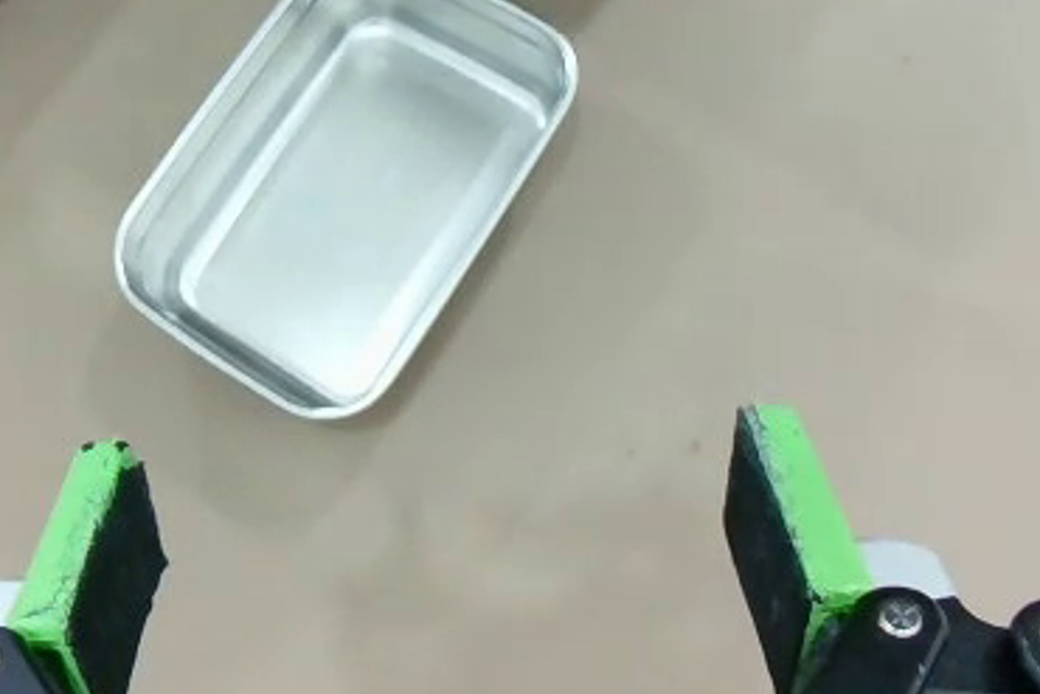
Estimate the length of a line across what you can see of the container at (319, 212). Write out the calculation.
True size ≈ 13.0 cm
Edge pixels: (219, 87), (474, 257)
Size in the image = √((474 − 219)² + (257 − 87)²) = 306 px
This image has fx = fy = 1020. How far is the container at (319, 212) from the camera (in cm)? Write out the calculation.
Depth = focal length × true size ÷ size in the image = 1020 × 13.0 ÷ 306 = 43.3 cm
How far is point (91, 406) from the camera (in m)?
0.43
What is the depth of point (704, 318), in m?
0.42
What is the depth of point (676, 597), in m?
0.39
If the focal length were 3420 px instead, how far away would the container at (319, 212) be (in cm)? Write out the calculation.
Depth = focal length × true size ÷ size in the image = 3420 × 13.0 ÷ 306 = 145.3 cm
